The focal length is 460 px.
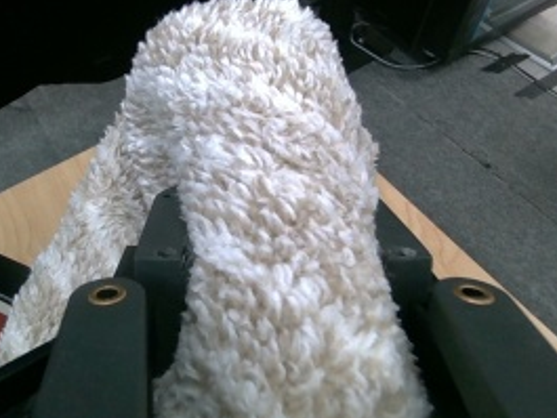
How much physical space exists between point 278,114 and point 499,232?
1.29 meters

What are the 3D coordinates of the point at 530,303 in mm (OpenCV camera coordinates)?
(584, 220, 1144)

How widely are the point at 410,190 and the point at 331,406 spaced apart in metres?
1.30

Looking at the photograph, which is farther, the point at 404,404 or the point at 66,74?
the point at 66,74

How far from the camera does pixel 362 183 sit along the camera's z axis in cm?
8.8

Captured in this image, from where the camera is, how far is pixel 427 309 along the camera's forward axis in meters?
0.08

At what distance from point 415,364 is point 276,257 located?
0.087 feet

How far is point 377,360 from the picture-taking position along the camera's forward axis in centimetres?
6.8

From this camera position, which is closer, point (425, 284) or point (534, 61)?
point (425, 284)

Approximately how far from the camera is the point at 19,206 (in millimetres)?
465

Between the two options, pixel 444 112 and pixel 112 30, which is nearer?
pixel 112 30

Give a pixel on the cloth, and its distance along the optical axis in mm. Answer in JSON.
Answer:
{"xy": [255, 156], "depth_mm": 83}

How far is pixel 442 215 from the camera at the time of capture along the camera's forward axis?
1.27 metres

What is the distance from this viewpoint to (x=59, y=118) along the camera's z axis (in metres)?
1.35

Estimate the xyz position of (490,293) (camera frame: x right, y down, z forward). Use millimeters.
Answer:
(32, 13, 75)

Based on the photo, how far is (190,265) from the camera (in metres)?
0.08

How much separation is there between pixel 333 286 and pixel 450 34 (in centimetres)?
151.1

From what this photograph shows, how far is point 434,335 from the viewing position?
0.235 ft
